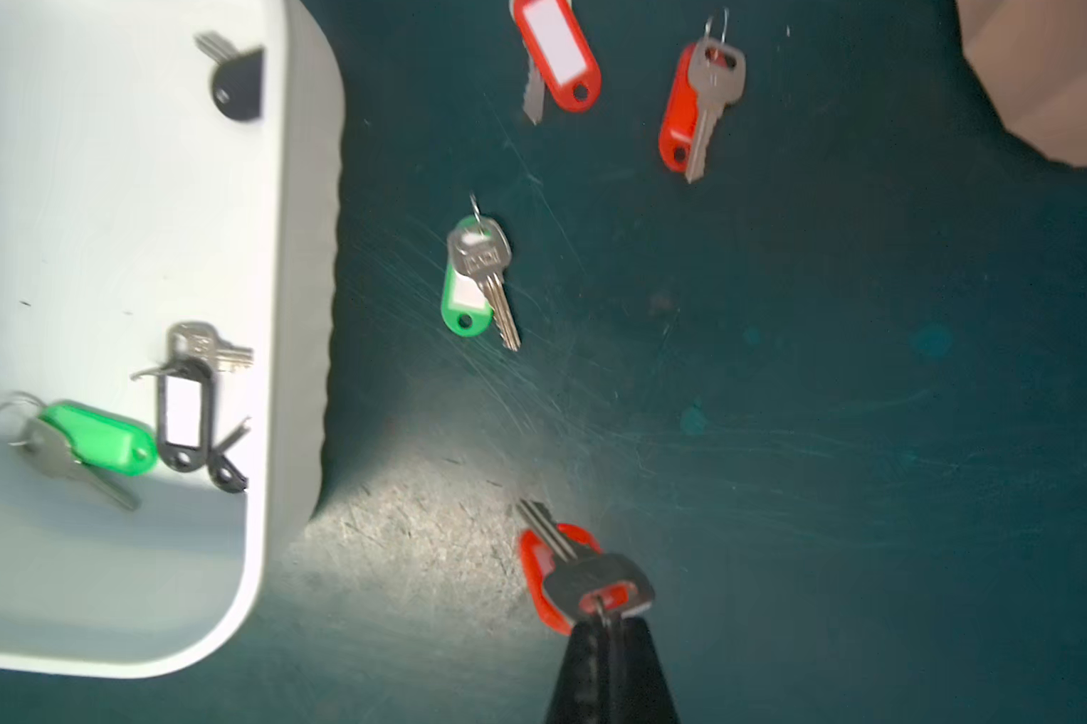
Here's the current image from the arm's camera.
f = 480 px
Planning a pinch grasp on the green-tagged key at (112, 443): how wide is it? 0.022 meters
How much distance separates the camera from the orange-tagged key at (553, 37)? 0.196 meters
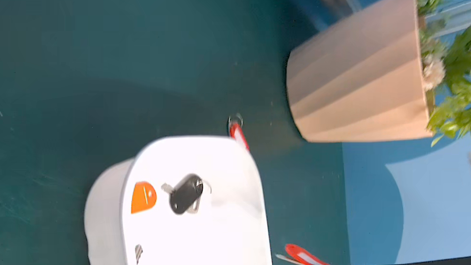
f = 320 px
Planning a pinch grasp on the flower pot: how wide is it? 0.169 meters
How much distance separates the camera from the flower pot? 0.426 meters
